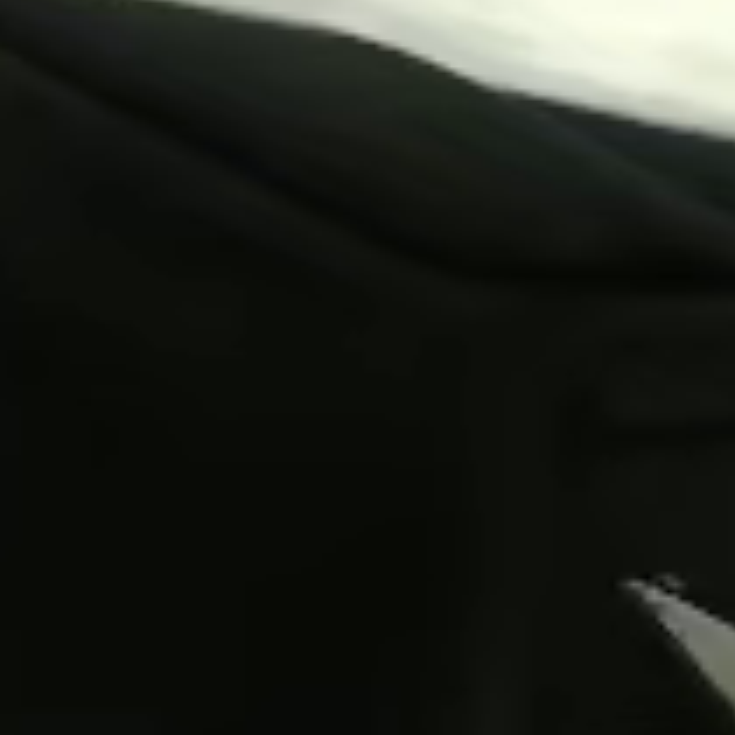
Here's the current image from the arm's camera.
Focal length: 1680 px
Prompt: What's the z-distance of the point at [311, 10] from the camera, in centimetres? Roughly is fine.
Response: about 38 centimeters

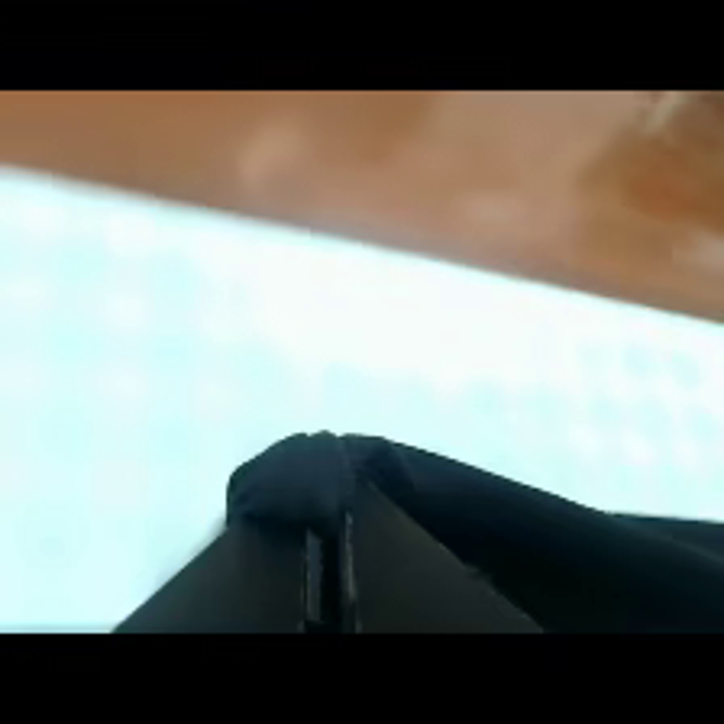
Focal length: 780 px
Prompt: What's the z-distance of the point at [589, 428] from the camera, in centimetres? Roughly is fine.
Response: about 81 centimeters

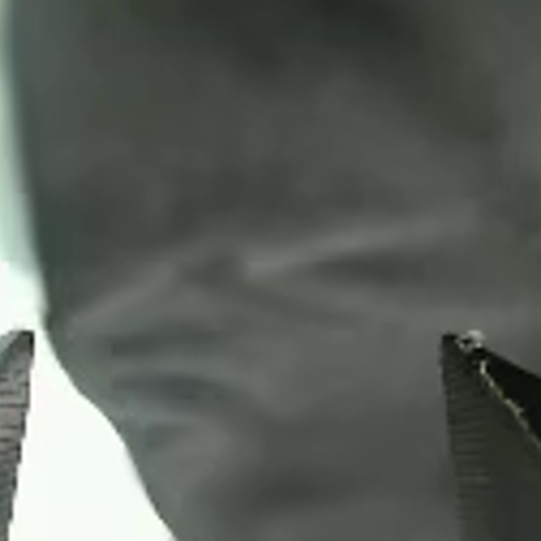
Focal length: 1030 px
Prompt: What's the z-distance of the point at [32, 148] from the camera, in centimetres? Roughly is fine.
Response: about 17 centimeters

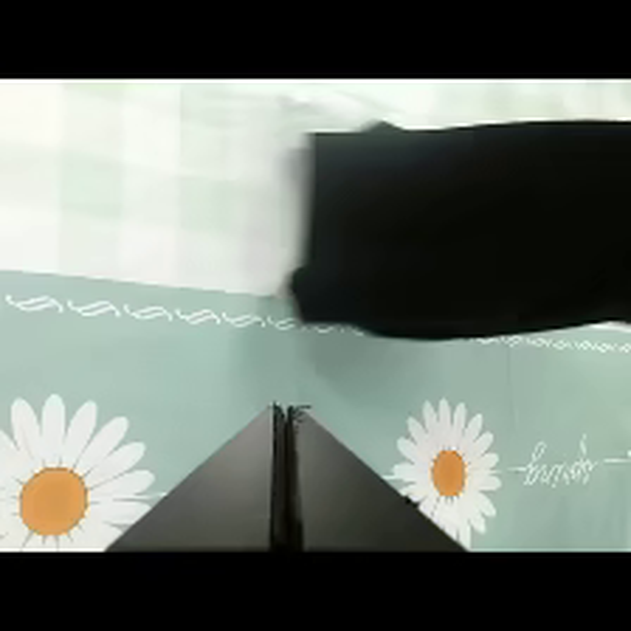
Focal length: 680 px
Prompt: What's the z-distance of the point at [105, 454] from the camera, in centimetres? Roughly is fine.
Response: about 40 centimeters

